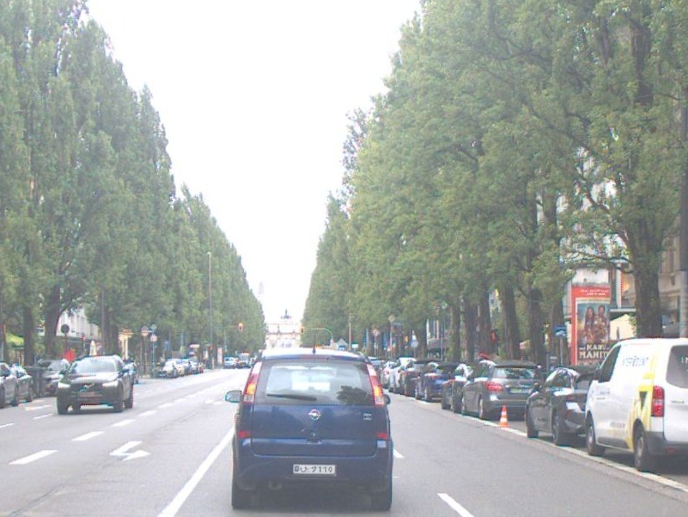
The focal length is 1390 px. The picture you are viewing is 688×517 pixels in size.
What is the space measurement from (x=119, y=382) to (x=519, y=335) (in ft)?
92.7

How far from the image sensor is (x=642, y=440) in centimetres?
2008

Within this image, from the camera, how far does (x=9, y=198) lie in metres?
70.6

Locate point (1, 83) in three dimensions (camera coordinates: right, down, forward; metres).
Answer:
(-16.96, -8.25, 69.09)

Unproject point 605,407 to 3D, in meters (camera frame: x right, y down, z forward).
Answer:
(4.22, 2.29, 22.33)

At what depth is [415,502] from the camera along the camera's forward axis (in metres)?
14.9

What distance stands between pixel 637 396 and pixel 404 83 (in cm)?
4018

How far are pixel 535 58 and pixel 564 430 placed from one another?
19889mm

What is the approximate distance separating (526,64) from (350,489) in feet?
105

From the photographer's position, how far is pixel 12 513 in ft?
44.2

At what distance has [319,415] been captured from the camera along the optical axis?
13.4m

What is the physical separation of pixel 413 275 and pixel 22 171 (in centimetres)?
2103

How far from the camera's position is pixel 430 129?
193ft

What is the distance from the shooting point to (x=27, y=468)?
1930 cm

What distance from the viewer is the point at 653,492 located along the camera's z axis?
53.7 feet

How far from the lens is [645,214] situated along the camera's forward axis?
3980 centimetres

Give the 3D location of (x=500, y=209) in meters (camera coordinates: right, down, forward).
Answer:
(6.10, -1.80, 54.43)
